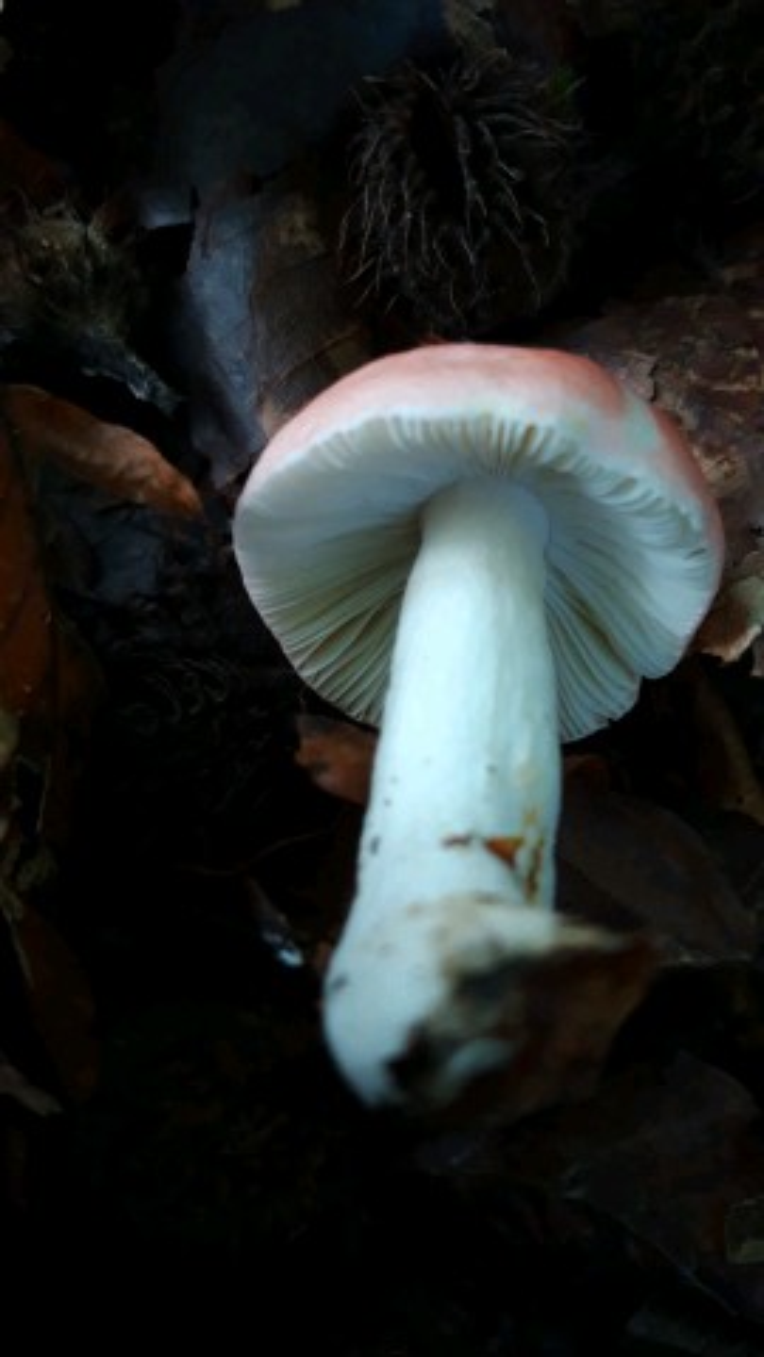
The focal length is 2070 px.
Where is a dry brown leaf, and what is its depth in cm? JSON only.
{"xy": [335, 756], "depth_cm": 23.0}
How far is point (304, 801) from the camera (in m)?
0.233
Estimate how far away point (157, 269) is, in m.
0.256
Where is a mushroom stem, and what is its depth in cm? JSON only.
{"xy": [456, 790], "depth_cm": 19.3}
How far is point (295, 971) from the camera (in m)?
0.213
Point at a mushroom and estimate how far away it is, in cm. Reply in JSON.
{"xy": [476, 688], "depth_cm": 19.9}
